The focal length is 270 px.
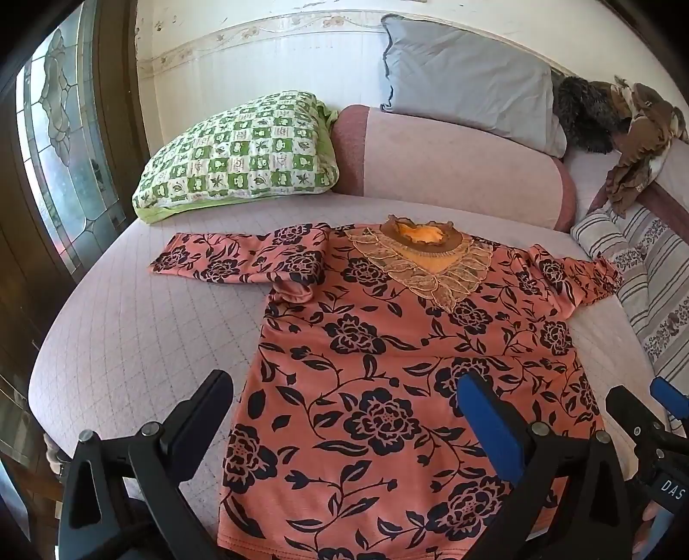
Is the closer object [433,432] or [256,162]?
[433,432]

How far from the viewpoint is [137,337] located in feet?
0.995

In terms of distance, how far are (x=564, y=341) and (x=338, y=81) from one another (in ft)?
3.308

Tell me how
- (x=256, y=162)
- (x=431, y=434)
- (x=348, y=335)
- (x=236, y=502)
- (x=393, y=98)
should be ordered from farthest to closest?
1. (x=393, y=98)
2. (x=256, y=162)
3. (x=348, y=335)
4. (x=431, y=434)
5. (x=236, y=502)

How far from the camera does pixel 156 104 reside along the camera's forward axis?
33.86 inches

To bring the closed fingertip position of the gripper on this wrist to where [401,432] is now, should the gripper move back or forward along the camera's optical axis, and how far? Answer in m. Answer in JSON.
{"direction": "forward", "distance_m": 0.101}

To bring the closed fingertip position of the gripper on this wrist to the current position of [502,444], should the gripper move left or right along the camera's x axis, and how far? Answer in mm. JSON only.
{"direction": "right", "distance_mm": 54}

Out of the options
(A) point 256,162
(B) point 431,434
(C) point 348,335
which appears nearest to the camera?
(B) point 431,434

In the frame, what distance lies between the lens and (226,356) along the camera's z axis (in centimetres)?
29.9

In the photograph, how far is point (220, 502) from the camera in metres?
0.169

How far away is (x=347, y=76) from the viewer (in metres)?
0.705

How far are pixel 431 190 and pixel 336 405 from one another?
0.638 metres

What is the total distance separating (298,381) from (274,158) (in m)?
0.471

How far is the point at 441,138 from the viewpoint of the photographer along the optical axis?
633 mm

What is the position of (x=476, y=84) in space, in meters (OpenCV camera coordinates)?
(0.405, -0.633, 0.534)

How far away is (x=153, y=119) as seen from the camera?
892mm

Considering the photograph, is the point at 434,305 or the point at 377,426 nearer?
the point at 377,426

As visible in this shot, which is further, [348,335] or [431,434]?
[348,335]

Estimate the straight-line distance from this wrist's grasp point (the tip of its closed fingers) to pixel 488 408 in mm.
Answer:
74

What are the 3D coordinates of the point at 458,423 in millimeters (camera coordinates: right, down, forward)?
(120, 134, 232)

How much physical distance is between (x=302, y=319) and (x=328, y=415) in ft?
0.433

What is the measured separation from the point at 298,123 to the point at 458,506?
2.395ft

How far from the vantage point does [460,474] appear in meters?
0.190

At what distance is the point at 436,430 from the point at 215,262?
1.352ft

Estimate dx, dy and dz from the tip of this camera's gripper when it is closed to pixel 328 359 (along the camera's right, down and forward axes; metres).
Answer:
(-0.015, 0.037, 0.153)

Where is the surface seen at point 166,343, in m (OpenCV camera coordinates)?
(-0.241, 0.069, 0.302)

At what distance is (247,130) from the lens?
507 millimetres
